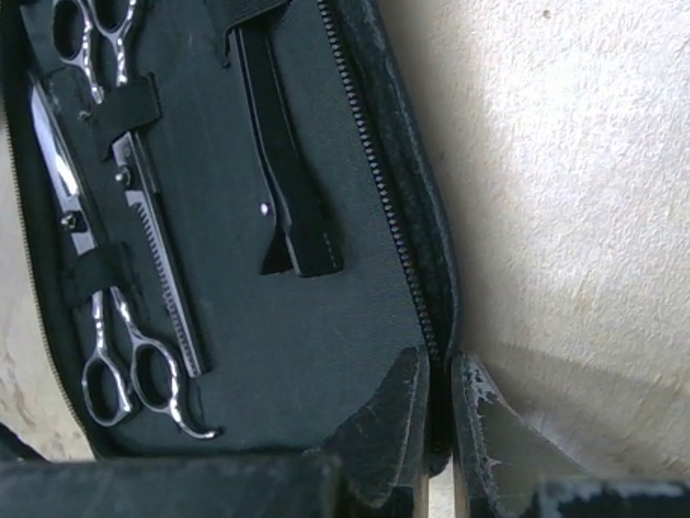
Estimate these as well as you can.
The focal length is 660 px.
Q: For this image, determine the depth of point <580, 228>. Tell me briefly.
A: Its depth is about 5.4 inches.
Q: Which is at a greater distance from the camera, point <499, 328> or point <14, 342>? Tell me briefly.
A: Point <14, 342> is further.
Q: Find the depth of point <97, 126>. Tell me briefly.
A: Depth: 9.8 inches.
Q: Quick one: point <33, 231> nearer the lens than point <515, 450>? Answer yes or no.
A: no
